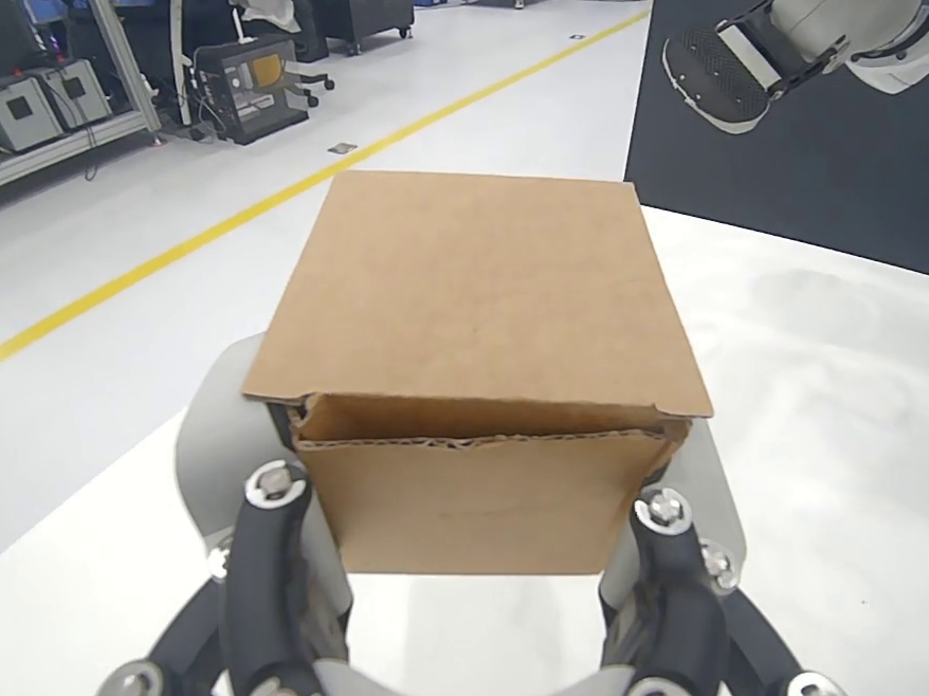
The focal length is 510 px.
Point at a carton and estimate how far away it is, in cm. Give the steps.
Position in the image: (476, 347)
Edge pixels: (248, 369), (703, 379)
Apparent size = √((703 - 248)² + (379 - 369)²) = 455 px
Physical size ≈ 8.5 cm
Distance from the camera = focal length · physical size / apparent size = 510 · 8.5 / 455 = 9.5 cm
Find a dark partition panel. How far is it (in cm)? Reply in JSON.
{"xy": [826, 165], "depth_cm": 93.9}
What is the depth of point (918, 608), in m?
0.277
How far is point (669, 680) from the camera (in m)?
0.066
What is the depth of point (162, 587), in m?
0.315
